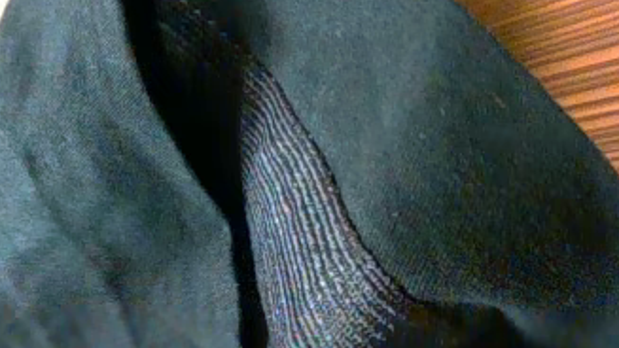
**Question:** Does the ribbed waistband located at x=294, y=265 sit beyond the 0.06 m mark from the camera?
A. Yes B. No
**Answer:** A. Yes

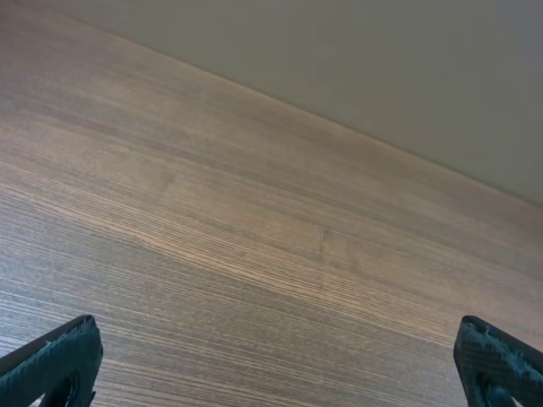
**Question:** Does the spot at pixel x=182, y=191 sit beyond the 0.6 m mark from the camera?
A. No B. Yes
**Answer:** A. No

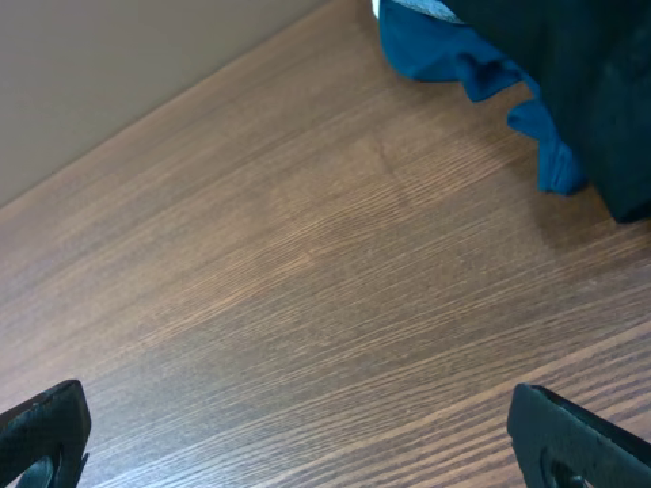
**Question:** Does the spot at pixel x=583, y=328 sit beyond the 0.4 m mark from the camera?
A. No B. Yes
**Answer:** A. No

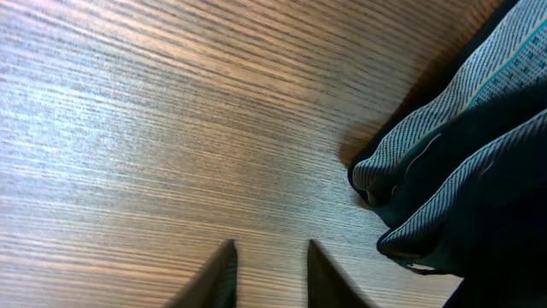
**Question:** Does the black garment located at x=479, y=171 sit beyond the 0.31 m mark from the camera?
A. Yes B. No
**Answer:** B. No

